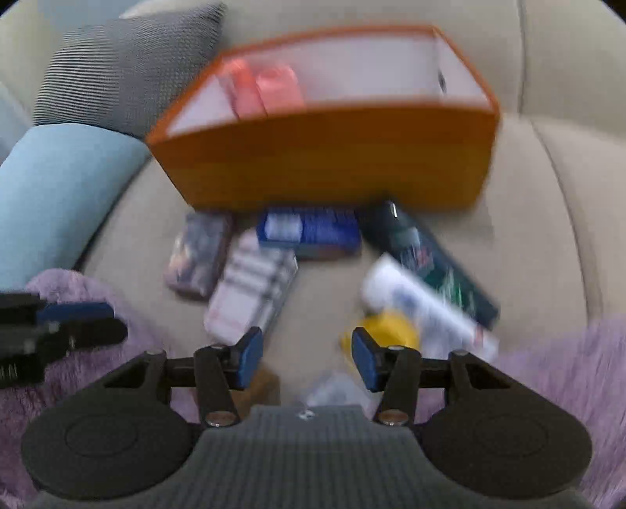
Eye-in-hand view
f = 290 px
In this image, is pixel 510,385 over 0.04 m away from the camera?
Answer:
yes
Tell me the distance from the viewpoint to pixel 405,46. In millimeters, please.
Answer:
251 mm
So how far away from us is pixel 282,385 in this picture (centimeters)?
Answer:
22.4 cm
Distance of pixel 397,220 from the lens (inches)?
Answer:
9.3 in
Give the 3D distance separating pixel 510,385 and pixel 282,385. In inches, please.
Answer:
7.5 in
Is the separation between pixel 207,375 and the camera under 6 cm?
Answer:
no
